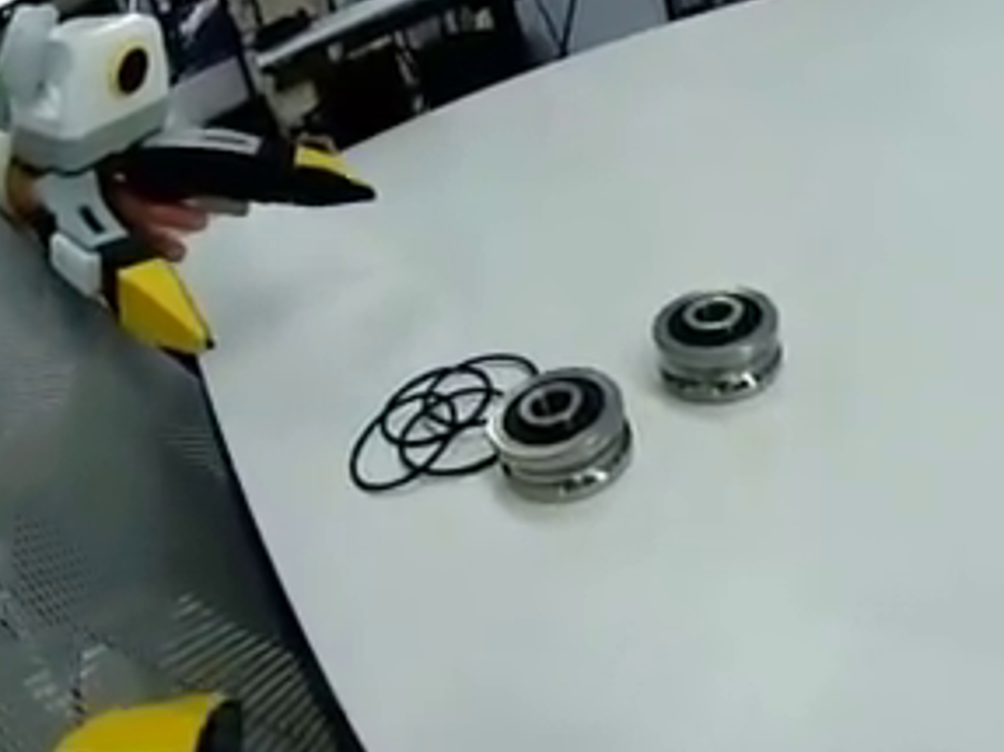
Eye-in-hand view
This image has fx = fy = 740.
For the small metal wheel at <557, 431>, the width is 1.5 inches.
